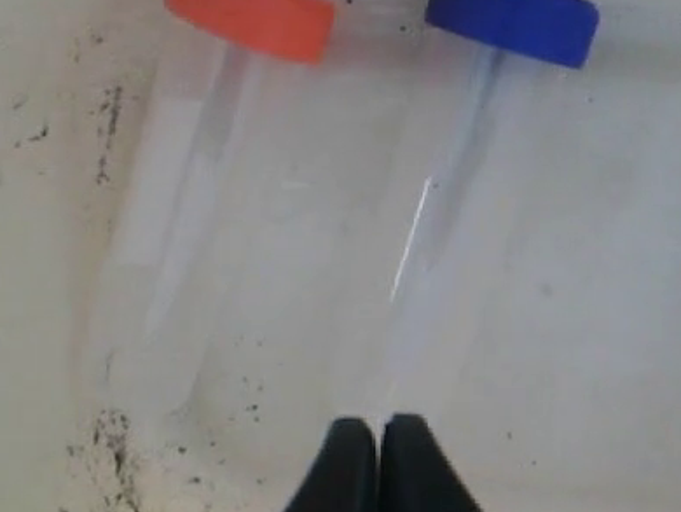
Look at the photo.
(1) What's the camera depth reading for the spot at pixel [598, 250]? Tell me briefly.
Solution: 19.9 centimetres, roughly.
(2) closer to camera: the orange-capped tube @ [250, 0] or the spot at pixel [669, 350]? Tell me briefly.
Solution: The orange-capped tube @ [250, 0] is nearer.
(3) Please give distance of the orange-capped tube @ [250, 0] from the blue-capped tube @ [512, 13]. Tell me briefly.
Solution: I get 5.1 centimetres.
